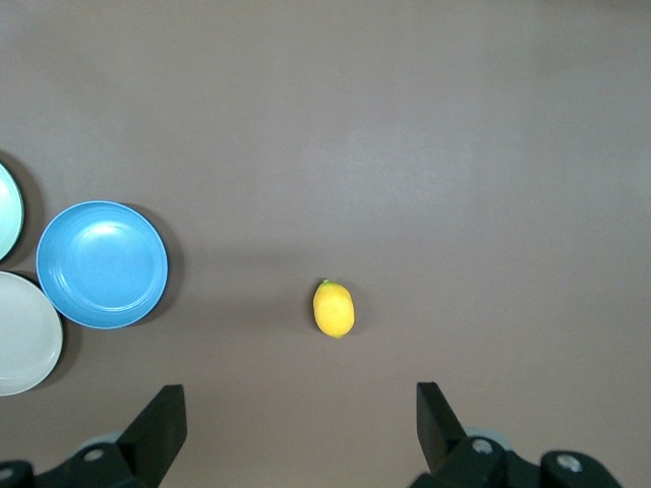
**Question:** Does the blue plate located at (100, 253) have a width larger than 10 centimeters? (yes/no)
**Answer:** yes

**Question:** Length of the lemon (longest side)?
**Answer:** approximately 8.5 centimeters

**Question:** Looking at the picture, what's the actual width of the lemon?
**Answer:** approximately 5.6 centimeters

